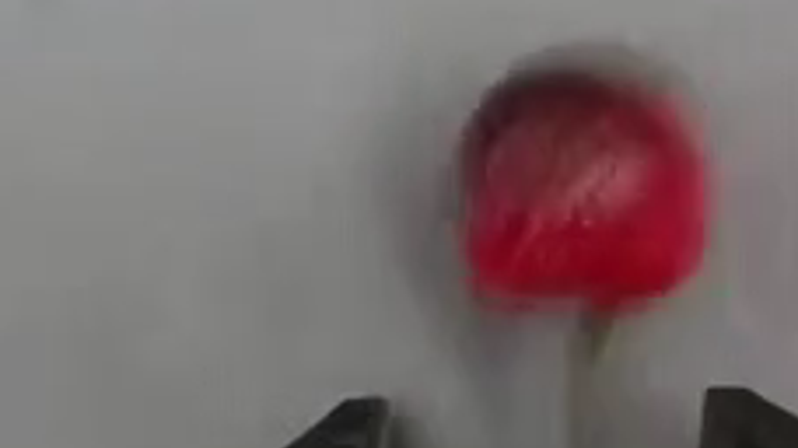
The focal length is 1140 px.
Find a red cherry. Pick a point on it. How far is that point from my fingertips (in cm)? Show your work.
Where the fingertips would meet: at (540, 443), depth: about 11.0 cm
Red cherry: at (582, 159), depth: about 10.4 cm
Forward = object depth - fingertip depth = 10.4 - 11.0 = -0.6 cm
Right of the fingertips: about 0.3 cm
Down from the fingertips: about -2.7 cm
Distance = sqrt(forward^2 + right^2 + down^2) = sqrt((-0.6)^2 + 0.3^2 + (-2.7)^2) = 2.8 cm
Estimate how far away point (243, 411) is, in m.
0.117
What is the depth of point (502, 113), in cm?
11.3
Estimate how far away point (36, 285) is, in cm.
11.8
